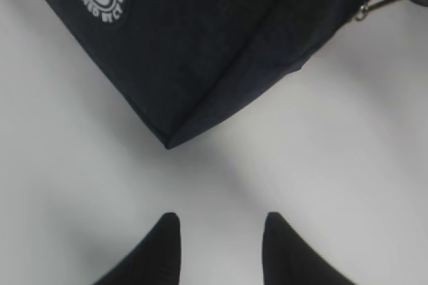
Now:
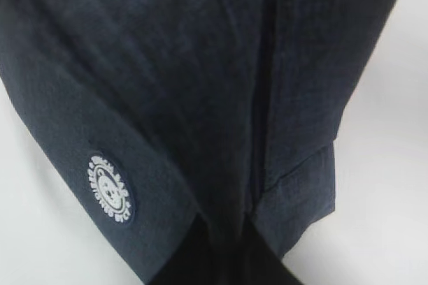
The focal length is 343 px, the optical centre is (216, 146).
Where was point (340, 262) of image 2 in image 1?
[318, 91]
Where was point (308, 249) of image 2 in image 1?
[292, 81]
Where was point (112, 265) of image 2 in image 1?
[106, 94]
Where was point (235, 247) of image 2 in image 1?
on the gripper
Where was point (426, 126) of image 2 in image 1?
out of view
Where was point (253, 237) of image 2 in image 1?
on the gripper
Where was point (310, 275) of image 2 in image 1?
[293, 102]
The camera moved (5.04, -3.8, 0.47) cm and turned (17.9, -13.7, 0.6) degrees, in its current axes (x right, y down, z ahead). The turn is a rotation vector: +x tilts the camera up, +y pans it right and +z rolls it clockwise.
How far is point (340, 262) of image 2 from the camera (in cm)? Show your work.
Same point in image 1: (318, 91)
Lens distortion: small
Without the rotation = (318, 91) rotated by (-17.9, 13.7, -0.6) degrees = (416, 198)
Shift in x = 416 − 340 = 76 px
Pixels from centre = 416 − 216 = 200 px
Depth = (focal length × move right − pixels from centre × move ahead) / shift = (343 × 5.04 − 200 × 0.47) / 76 = (1728.72 − 94) / 76 = 1634.72 / 76 = 21.5 cm
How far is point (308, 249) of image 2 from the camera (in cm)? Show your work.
Same point in image 1: (292, 81)
Lens distortion: small
Without the rotation = (292, 81) rotated by (-17.9, 13.7, -0.6) degrees = (384, 187)
Shift in x = 384 − 308 = 76 px
Pixels from centre = 384 − 216 = 168 px
Depth = (focal length × move right − pixels from centre × move ahead) / shift = (343 × 5.04 − 168 × 0.47) / 76 = (1728.72 − 78.96) / 76 = 1649.76 / 76 = 21.7 cm
